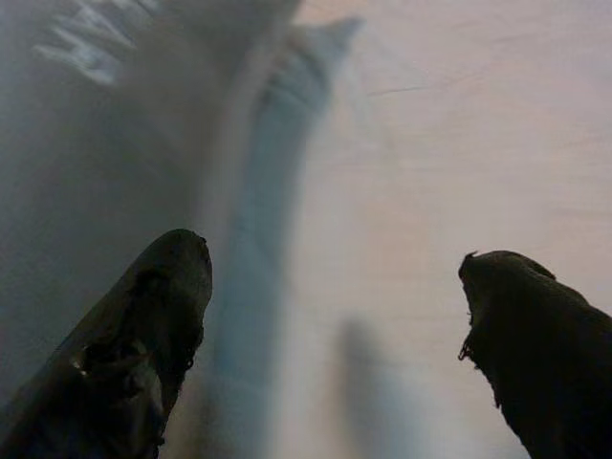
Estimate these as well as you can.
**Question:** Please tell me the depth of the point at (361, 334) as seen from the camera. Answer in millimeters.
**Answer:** 185 millimetres.

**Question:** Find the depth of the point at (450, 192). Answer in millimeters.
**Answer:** 207 millimetres.

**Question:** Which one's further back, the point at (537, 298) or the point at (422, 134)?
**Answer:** The point at (422, 134).

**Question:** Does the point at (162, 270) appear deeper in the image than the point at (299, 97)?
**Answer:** No.

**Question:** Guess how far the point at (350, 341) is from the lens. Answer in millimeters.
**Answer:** 185 millimetres.

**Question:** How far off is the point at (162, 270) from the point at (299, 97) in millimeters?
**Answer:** 235 millimetres.

